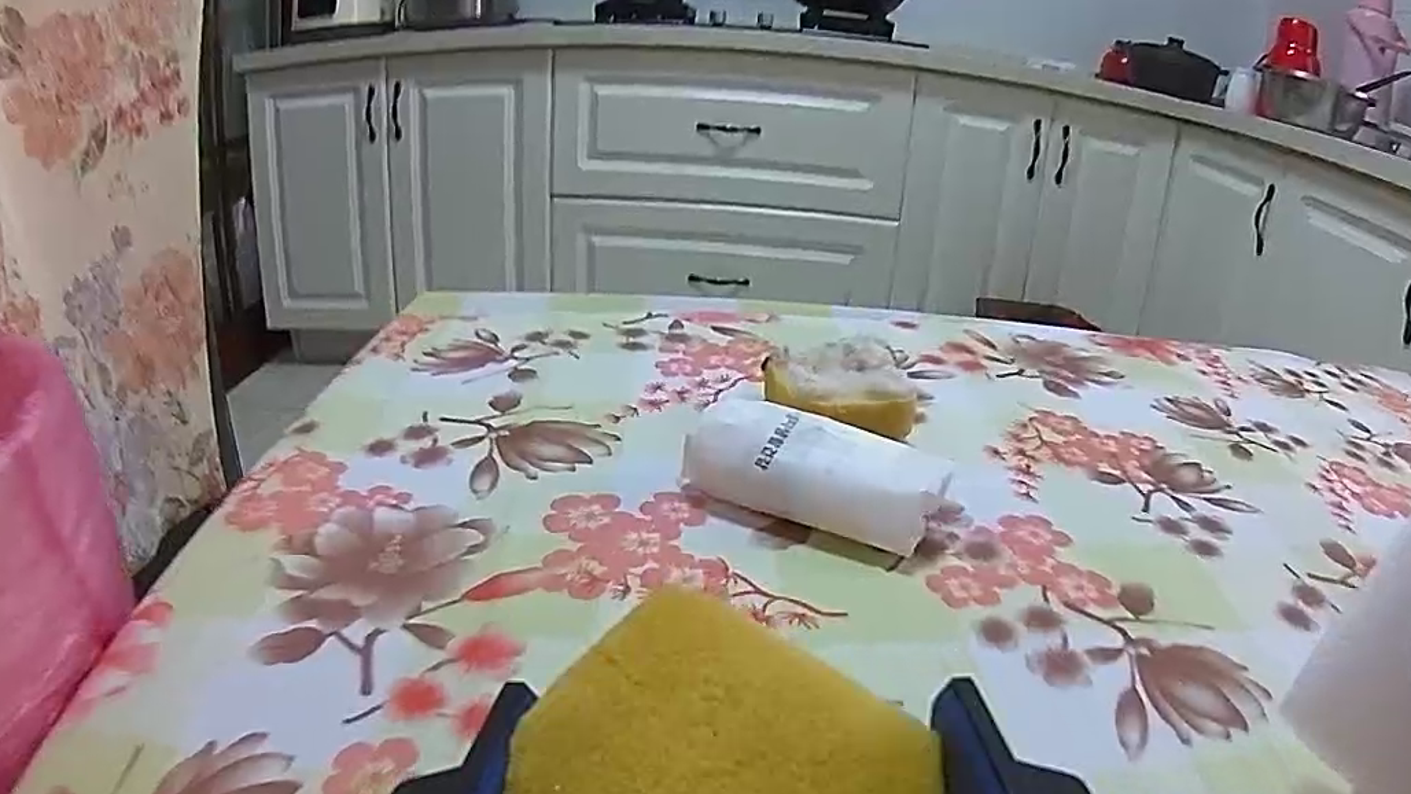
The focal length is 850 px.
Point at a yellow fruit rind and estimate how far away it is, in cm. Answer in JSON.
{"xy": [842, 393], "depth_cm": 34.7}
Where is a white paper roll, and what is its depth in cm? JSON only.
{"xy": [814, 482], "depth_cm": 29.3}
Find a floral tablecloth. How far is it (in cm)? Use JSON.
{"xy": [1157, 469], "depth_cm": 36.7}
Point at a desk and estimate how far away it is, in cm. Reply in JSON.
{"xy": [1226, 469], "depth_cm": 37.3}
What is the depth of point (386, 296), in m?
1.797
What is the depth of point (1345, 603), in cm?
27.9
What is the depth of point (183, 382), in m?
0.586
